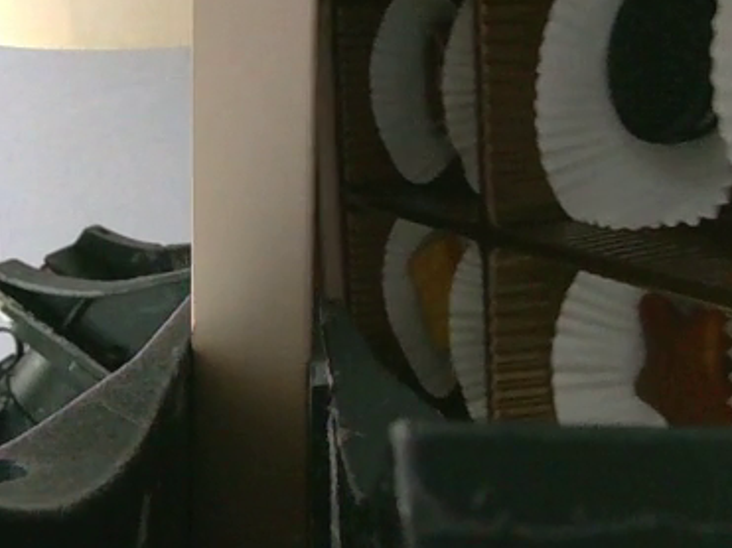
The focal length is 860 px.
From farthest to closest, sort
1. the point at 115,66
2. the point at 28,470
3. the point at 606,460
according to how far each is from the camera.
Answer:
the point at 115,66 > the point at 28,470 > the point at 606,460

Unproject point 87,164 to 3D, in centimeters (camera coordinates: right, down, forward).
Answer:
(-25.1, -9.8, 75.0)

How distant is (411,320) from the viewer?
42.0 centimetres

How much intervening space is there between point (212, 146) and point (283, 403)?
0.034 m

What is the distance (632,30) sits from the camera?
0.242 metres

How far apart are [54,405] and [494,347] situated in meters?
0.218

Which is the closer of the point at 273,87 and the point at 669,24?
the point at 273,87

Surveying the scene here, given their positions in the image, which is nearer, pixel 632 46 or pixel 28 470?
pixel 28 470

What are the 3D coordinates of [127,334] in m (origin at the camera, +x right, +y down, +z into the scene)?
(-0.102, 0.025, 0.361)

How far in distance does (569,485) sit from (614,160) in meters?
0.236

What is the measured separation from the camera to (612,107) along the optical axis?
259 millimetres

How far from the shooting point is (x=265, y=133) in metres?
0.107

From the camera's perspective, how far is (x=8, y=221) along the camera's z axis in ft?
2.456

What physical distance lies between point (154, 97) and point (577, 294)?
56.2cm

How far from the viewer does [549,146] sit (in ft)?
0.863

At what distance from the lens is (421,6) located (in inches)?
14.45

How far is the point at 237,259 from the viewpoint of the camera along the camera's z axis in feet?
0.360

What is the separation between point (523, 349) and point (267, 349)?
176mm

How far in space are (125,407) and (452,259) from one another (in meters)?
0.302

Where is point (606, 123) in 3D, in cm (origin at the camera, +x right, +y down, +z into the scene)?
(7.2, -4.6, 25.9)

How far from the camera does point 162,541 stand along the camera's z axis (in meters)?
0.087

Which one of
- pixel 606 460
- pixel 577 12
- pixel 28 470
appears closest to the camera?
pixel 606 460

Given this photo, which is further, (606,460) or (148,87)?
(148,87)
